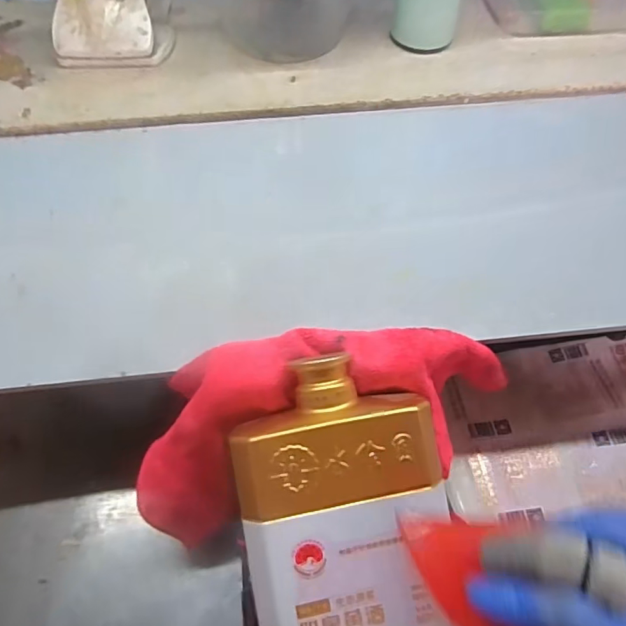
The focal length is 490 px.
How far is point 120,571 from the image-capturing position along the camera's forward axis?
361mm

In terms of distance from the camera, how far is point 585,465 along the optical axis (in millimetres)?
398

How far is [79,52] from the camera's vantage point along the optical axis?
45.1 centimetres

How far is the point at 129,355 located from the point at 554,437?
45.2 centimetres

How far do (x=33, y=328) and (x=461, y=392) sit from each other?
0.416 m

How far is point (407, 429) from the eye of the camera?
259 millimetres

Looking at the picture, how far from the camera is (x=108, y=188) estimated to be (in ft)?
1.771

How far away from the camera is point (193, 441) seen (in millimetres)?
294

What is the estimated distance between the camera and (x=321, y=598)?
25.3cm

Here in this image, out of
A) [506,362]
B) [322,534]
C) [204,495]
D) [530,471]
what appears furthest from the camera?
[506,362]

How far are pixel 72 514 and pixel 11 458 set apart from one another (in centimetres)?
8.5

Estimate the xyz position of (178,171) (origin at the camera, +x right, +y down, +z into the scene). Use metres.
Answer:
(-0.157, -0.165, 0.579)

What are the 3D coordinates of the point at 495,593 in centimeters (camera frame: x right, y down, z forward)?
(8.0, 12.3, 21.3)

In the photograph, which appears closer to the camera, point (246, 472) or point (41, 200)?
point (246, 472)

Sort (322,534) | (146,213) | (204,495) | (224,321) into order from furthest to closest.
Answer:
(224,321)
(146,213)
(204,495)
(322,534)

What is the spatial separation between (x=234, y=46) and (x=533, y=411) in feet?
1.437

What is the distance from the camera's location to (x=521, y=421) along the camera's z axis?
1.371 ft

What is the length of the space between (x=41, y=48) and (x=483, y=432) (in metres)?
0.541

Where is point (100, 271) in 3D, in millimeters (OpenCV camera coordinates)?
(-234, -45, 548)

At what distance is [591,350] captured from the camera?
45.2cm

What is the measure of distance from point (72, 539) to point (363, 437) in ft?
0.848

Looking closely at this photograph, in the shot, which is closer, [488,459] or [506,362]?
[488,459]

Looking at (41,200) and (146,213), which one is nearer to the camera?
(41,200)
